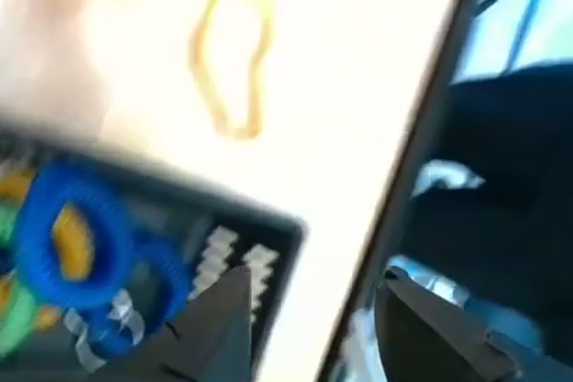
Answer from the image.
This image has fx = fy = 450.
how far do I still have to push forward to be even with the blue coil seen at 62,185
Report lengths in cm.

3.0 centimeters

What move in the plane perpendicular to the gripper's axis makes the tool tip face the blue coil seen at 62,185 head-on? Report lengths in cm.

7.0 centimeters left and 1.7 centimeters up

